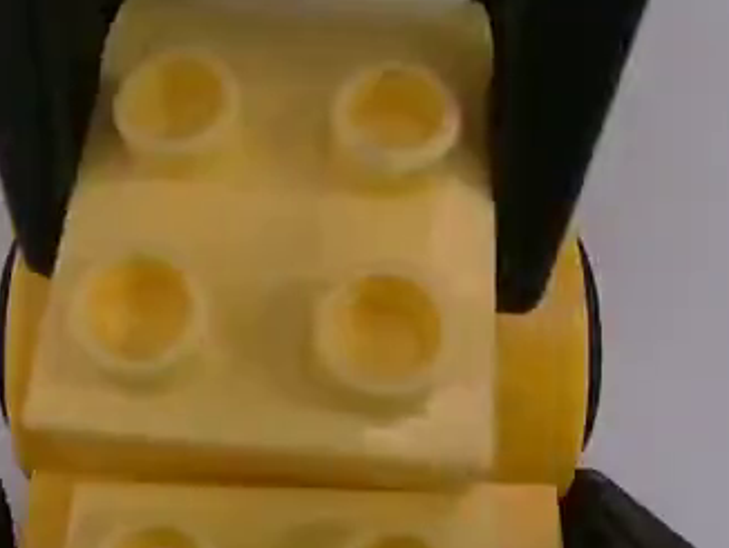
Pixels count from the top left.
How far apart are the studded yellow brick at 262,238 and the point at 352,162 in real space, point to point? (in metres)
0.009 m.
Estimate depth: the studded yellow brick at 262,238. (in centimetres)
6.5 cm.
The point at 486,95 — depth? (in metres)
0.071 m.
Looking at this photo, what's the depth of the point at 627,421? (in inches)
4.5 in.
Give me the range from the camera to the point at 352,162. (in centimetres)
6.7 cm.
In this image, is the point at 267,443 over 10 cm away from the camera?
No.
